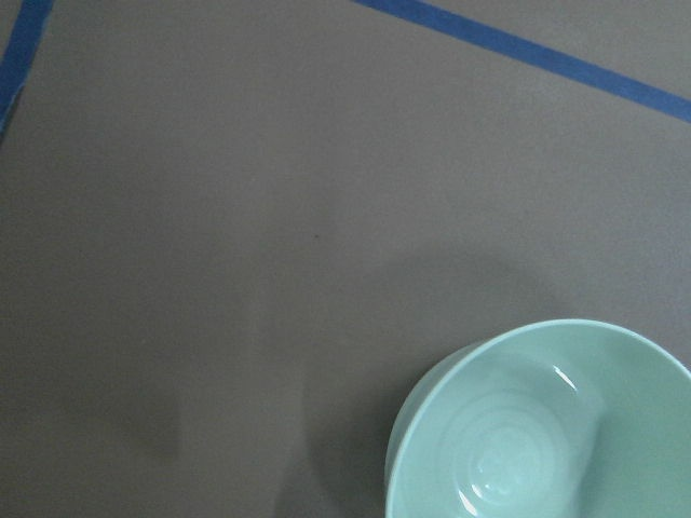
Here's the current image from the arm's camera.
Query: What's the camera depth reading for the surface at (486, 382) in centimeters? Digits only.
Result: 19.9
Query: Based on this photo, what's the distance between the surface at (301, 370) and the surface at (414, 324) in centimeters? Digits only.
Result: 4.7
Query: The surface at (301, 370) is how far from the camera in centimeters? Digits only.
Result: 18.9
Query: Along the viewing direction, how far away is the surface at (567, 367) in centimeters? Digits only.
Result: 20.2
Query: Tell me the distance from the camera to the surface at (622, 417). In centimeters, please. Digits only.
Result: 20.0
